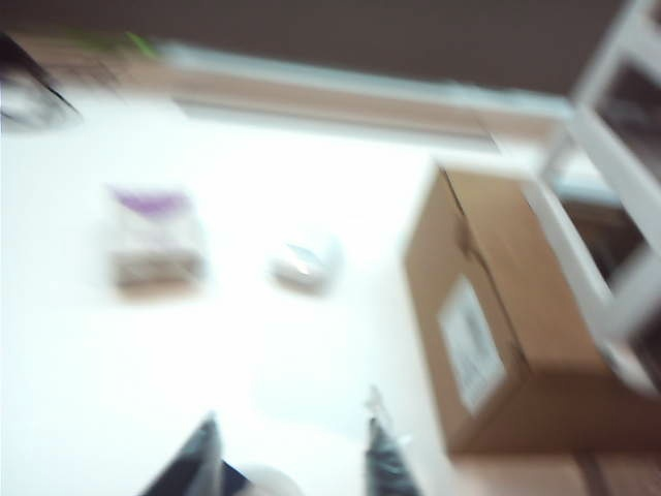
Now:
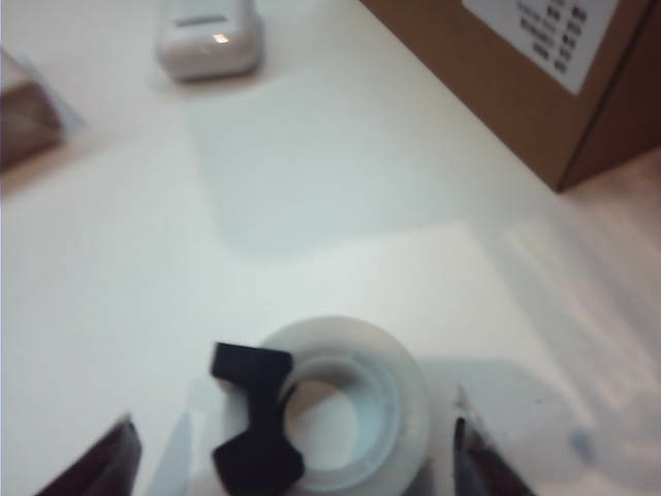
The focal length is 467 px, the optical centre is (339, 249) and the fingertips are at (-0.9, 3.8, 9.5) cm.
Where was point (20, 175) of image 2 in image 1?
[159, 290]
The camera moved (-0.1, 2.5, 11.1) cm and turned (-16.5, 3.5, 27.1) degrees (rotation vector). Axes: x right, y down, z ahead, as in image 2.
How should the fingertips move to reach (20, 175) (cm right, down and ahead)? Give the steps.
In image 1: (159, 290)
Lens distortion: small
Without the rotation = (159, 290) rotated by (16.5, -3.5, -27.1) degrees = (136, 245)
Disparity in x = 136 − 20 = 116 px
Pixels from centre = 136 − 339 = -203 px
Depth = (focal length × move right − pixels from centre × move ahead) / disparity = (467 × (-0.1) − (-203) × 11.1) / 116 = (-46.7 − (-2253.3)) / 116 = 2206.6 / 116 = 19.0 cm
Right of the camera = (x − centre x) × depth / focal length = (20 − 339) × 19.0 / 467 = -13.0 cm
Down from the camera = (y − centre y) × depth / focal length = (175 − 249) × 19.0 / 467 = -3.0 cm
From the fingertips = (right, down, depth) − fingertips = (-13.0, -3.0, 19.0) − (-0.9, 3.8, 9.5) = (-12.1, -6.8, 9.5) cm
Is that point where the fingertips would close? no
